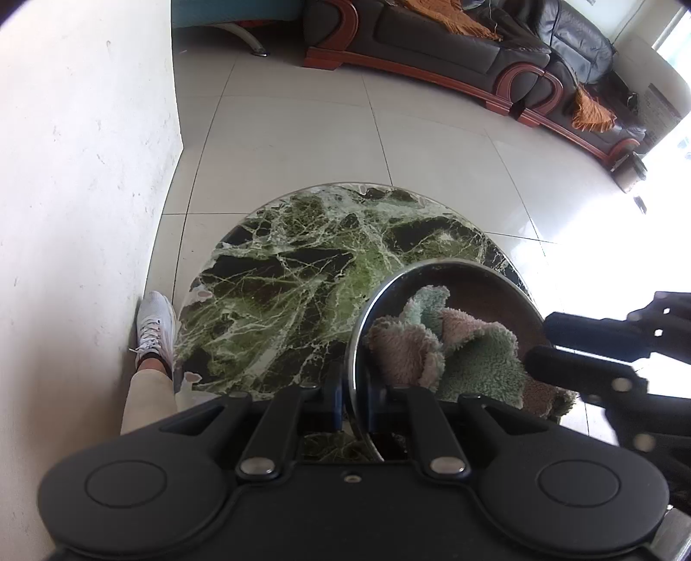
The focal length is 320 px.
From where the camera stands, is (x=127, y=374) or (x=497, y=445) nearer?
(x=497, y=445)

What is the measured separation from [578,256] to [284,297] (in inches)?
54.67

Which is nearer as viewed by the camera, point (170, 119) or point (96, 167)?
point (96, 167)

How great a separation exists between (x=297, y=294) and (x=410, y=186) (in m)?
0.910

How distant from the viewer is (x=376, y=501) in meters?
0.049

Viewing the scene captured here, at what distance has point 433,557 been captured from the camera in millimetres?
34

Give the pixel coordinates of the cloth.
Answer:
(436,345)

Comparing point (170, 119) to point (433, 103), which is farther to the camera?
point (433, 103)

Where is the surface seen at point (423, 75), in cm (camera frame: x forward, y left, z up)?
(128.9, -34.5, 103.6)

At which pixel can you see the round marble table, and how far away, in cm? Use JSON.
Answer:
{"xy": [302, 268], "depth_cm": 21.8}

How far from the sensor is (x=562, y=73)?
1138 mm

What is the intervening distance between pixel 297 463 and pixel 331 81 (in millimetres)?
1497

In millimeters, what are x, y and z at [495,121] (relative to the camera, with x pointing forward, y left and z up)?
(1428, -761, 890)

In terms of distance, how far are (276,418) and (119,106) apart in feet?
2.050

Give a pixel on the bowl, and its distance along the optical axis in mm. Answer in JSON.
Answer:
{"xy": [449, 276], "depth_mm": 170}

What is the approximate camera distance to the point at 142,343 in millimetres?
535

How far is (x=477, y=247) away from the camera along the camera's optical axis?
0.894 feet

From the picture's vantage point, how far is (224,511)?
43 millimetres

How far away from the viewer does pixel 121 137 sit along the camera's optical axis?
0.435 m

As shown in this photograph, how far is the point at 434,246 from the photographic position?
25.9 cm
